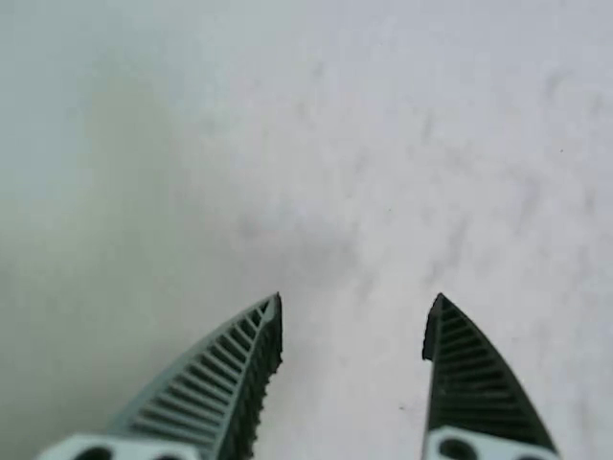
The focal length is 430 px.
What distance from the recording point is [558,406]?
0.15 metres

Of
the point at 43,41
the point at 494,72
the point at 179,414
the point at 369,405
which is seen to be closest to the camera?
the point at 179,414

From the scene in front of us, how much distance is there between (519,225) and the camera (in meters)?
0.17

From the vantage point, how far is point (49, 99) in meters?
0.20

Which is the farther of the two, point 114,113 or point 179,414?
point 114,113

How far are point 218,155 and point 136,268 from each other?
5.9cm

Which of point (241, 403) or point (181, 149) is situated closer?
point (241, 403)

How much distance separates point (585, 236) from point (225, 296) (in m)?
0.14

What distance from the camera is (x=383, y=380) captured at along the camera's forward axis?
162 mm

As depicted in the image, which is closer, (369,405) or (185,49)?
(369,405)

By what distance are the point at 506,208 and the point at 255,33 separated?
13.3cm

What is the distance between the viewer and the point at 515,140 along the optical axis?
0.18 meters

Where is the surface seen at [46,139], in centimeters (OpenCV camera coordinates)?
(-11.8, -4.1, 19.6)

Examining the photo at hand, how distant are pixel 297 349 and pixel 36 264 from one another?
11.7cm

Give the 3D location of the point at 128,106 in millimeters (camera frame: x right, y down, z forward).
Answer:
(-80, -56, 196)

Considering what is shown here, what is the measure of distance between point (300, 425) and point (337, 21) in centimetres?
17.0

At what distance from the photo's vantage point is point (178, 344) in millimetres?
172

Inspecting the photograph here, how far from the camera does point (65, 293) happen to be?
0.593ft

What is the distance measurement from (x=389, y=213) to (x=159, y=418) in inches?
4.68

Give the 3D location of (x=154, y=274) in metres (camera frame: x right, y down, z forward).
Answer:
(-0.063, 0.018, 0.179)

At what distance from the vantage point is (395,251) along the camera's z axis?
0.17m

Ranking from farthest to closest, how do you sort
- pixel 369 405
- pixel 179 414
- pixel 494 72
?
pixel 494 72 > pixel 369 405 > pixel 179 414

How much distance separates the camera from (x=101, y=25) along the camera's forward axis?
0.677ft
